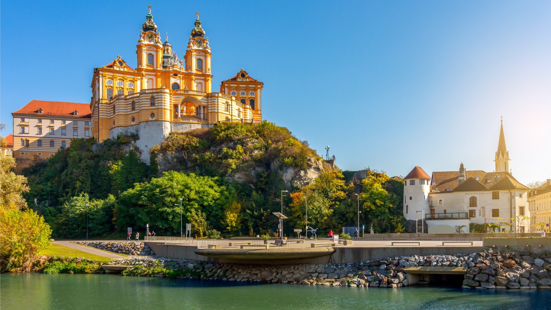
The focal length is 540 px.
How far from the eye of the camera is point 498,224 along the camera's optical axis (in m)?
56.0

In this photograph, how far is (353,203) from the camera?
63594 mm

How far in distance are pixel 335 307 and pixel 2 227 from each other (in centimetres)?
2948

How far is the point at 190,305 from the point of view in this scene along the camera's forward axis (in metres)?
33.8

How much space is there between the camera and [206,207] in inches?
2530

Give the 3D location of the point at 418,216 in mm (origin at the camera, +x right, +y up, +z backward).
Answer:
(15969, -6917, -60562)

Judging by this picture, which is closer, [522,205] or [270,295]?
[270,295]

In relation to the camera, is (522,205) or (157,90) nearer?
(522,205)

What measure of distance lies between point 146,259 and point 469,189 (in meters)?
35.1

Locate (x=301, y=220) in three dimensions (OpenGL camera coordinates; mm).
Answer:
(2966, -7522, -61844)

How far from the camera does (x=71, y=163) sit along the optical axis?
7950 centimetres

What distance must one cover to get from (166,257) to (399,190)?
1176 inches

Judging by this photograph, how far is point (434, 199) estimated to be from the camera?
6156 cm

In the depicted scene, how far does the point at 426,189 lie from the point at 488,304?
99.6 feet

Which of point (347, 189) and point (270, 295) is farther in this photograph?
point (347, 189)

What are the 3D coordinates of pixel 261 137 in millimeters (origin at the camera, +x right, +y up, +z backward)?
(-1979, 2510, -77000)

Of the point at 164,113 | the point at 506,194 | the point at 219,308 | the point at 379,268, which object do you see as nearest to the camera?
the point at 219,308

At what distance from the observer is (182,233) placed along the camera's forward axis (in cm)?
5978

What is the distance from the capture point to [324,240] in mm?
45438

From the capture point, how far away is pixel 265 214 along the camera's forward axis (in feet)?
213

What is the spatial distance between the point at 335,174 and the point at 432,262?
102 feet

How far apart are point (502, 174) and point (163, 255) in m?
38.5

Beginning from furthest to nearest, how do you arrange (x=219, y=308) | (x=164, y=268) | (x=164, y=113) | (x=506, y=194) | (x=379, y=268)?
(x=164, y=113) > (x=506, y=194) > (x=164, y=268) > (x=379, y=268) > (x=219, y=308)
